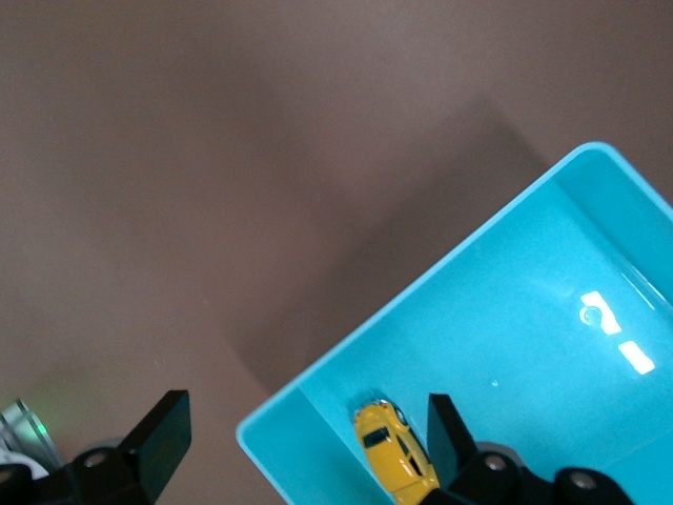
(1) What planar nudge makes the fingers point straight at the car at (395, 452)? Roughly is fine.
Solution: right 61 mm, down 129 mm
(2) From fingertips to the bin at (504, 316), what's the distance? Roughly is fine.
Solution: 228 mm
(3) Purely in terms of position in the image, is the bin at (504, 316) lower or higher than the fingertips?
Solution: higher
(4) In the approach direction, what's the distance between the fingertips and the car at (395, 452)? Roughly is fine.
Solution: 165 mm
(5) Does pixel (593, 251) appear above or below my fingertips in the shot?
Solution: above
